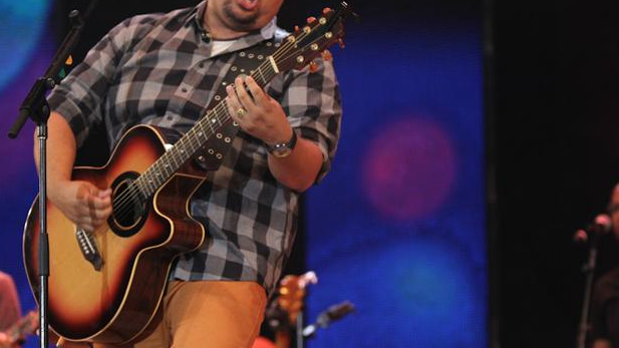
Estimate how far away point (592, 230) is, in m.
12.805
